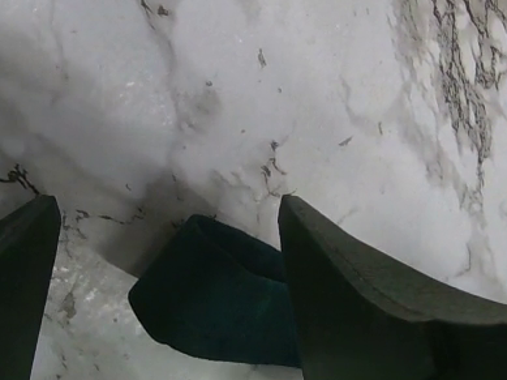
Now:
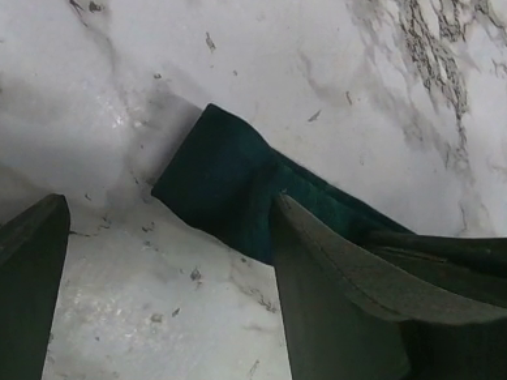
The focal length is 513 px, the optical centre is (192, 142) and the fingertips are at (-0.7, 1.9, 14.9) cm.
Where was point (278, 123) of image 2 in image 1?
[311, 143]
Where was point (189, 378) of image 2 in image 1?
[192, 370]
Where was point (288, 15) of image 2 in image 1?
[337, 42]
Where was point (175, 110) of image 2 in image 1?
[219, 117]
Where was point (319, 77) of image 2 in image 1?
[356, 105]
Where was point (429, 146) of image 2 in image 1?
[448, 185]
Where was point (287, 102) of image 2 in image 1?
[322, 124]
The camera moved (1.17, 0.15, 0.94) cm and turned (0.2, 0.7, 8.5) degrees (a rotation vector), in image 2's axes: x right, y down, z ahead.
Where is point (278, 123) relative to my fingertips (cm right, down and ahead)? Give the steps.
Same point in image 1: (311, 143)
Lens distortion: small
With the camera's turn undone = (311, 143) rotated by (-0.2, -0.7, -8.5) degrees = (303, 128)
Parallax in x = 303 - 278 = 25 px
Pixels from centre = 303 - 192 = 111 px
Depth = (focal length · move right - pixels from centre · move ahead) / parallax = (513 · 1.17 - 111 · 0.94) / 25 = (600.21 - 104.34) / 25 = 495.87 / 25 = 19.8 cm
Right of the camera = (x - centre x) · depth / focal length = (278 - 192) · 19.8 / 513 = 3.3 cm
Down from the camera = (y - centre y) · depth / focal length = (123 - 142) · 19.8 / 513 = -0.7 cm
Offset = (right, down, depth) - fingertips = (3.3, -0.7, 19.8) - (-0.7, 1.9, 14.9) = (4.0, -2.6, 4.9) cm
Is that point where the fingertips would close? no
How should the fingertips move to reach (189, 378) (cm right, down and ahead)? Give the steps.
Same point in image 1: (192, 370)
Lens distortion: small
With the camera's turn undone = (192, 370) rotated by (-0.2, -0.7, -8.5) degrees = (220, 370)
Parallax in x = 220 - 189 = 31 px
Pixels from centre = 220 - 192 = 28 px
Depth = (focal length · move right - pixels from centre · move ahead) / parallax = (513 · 1.17 - 28 · 0.94) / 31 = (600.21 - 26.32) / 31 = 573.89 / 31 = 18.5 cm
Right of the camera = (x - centre x) · depth / focal length = (189 - 192) · 18.5 / 513 = -0.1 cm
Down from the camera = (y - centre y) · depth / focal length = (378 - 142) · 18.5 / 513 = 8.5 cm
Offset = (right, down, depth) - fingertips = (-0.1, 8.5, 18.5) - (-0.7, 1.9, 14.9) = (0.6, 6.6, 3.6) cm
Is that point where the fingertips would close? no
